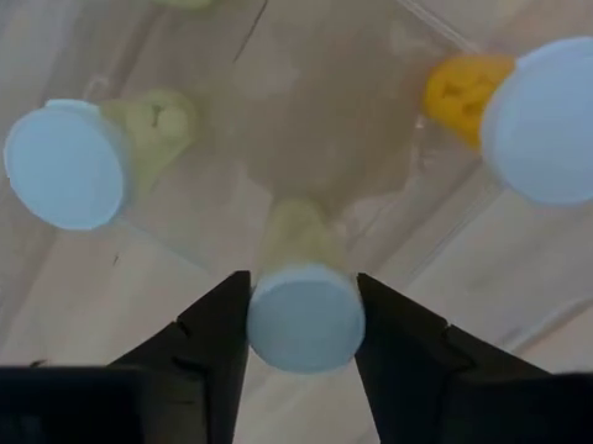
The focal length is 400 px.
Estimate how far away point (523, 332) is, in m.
0.152
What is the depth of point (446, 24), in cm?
11.1
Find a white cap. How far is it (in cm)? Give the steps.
Location: (572, 116)
Endpoints: (571, 40), (571, 202)
Size in pixels = 202 − 40 = 162 px
Real size ≈ 2.5 cm
Distance from the camera = focal length × real size / size in pixels = 400 × 2.5 / 162 = 6.2 cm
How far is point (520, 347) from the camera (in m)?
0.155
